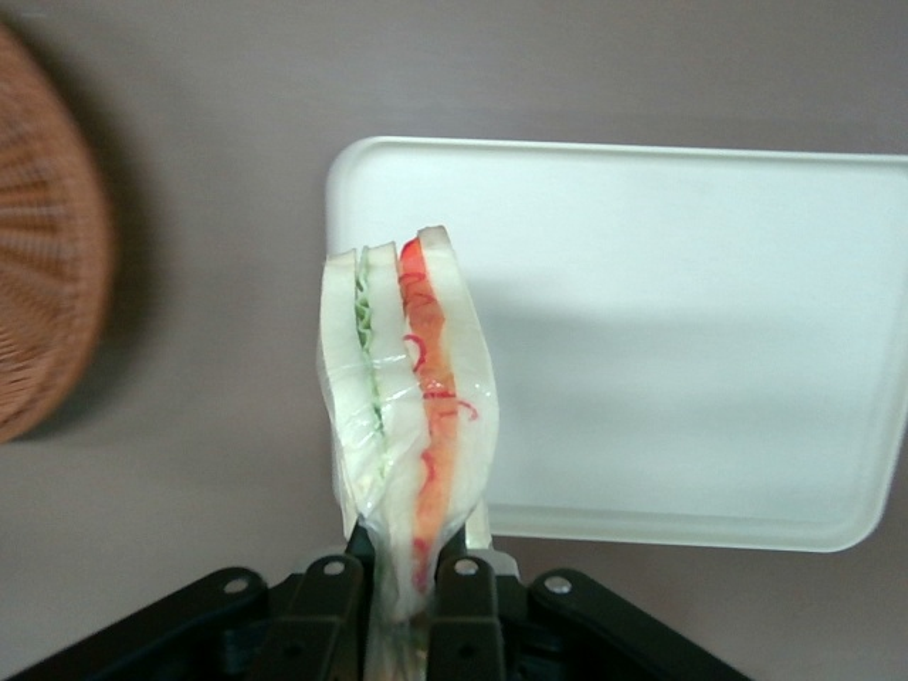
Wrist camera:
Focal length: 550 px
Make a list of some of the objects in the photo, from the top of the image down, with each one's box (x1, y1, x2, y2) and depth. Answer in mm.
brown wicker basket: [0, 26, 112, 443], 349 mm
white plastic tray: [328, 138, 908, 550], 360 mm

